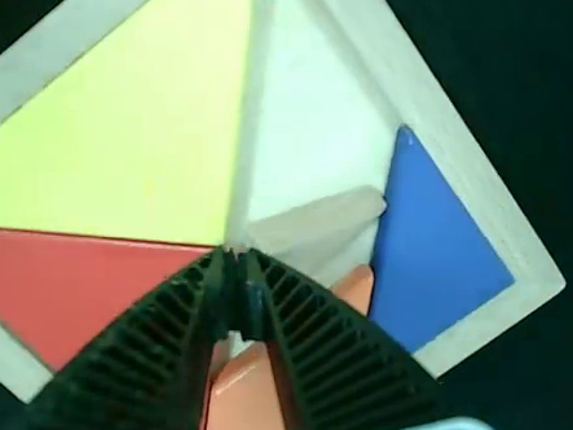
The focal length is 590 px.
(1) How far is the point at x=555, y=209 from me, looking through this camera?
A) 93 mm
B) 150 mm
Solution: B
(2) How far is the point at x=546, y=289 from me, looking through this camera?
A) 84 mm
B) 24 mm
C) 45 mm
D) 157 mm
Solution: D
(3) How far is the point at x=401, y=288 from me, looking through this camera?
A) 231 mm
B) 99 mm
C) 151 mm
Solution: C
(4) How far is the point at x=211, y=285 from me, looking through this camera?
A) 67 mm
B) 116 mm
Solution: B
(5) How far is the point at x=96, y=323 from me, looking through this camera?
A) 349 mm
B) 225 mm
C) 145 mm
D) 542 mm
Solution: C
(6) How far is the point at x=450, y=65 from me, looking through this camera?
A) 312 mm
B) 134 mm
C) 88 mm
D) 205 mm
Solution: B
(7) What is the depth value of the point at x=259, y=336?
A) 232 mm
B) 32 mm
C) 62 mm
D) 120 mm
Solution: D
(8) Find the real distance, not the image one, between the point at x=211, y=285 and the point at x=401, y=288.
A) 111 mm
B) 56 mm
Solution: B
